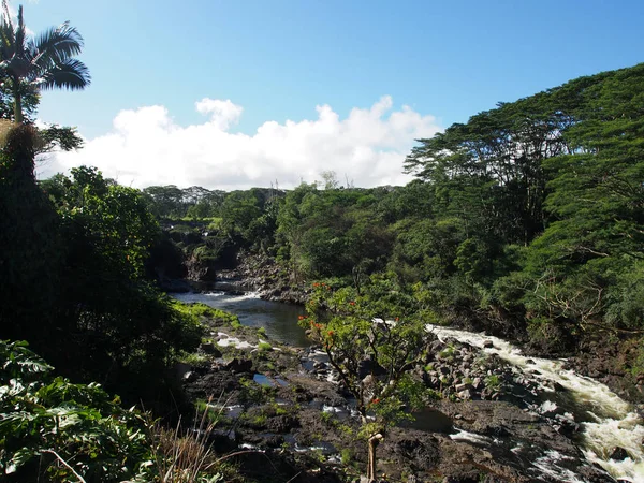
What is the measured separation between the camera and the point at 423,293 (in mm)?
9203

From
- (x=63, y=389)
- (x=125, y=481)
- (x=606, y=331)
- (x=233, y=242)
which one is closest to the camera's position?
(x=125, y=481)

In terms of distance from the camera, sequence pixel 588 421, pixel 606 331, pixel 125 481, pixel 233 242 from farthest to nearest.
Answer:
pixel 233 242 > pixel 606 331 > pixel 588 421 > pixel 125 481

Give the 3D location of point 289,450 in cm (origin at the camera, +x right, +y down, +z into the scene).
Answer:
(-80, 509, 975)

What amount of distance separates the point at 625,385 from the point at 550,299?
155 inches

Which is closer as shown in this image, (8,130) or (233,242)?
(8,130)

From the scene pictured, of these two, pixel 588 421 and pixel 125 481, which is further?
pixel 588 421

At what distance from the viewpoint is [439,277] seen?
1073 inches

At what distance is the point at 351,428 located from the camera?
1102 centimetres

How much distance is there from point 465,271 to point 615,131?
11.0m

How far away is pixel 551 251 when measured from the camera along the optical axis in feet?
70.3

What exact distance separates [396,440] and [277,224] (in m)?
44.3

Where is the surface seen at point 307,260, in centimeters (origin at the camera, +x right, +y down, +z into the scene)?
(-131, 169, 3606)

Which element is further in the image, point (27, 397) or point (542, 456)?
point (542, 456)

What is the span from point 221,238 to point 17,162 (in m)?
46.6

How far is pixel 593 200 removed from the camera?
19219 mm

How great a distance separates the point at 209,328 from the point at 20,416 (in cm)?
2101

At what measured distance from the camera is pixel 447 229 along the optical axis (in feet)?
94.6

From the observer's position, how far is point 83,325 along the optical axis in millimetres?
10305

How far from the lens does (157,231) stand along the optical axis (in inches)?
516

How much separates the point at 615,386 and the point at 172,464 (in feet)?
55.9

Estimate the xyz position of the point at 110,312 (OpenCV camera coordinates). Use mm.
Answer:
(-5167, 1740, 9750)

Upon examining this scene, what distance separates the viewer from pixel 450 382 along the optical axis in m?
14.9
